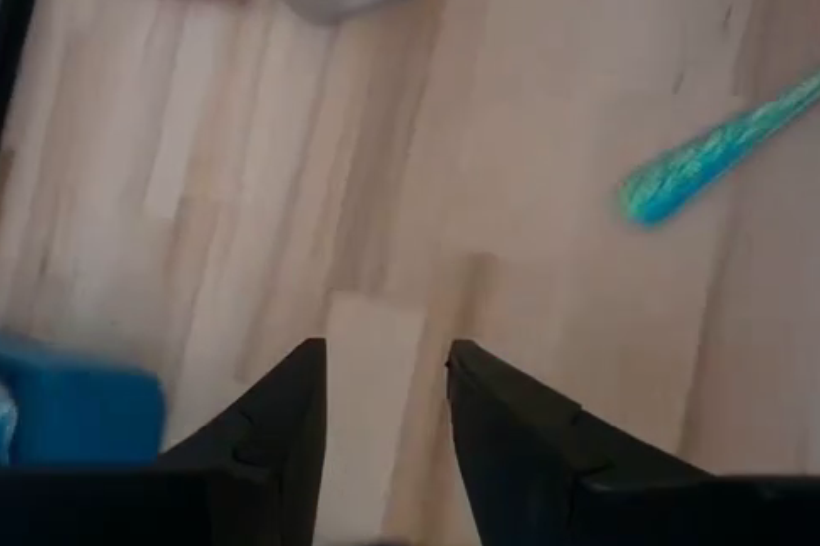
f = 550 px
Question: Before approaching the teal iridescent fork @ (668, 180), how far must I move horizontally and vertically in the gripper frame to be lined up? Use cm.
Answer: Right by 9.9 centimetres, then up by 2.3 centimetres.

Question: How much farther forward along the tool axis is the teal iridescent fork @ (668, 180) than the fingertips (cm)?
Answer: About 9.0 centimetres.

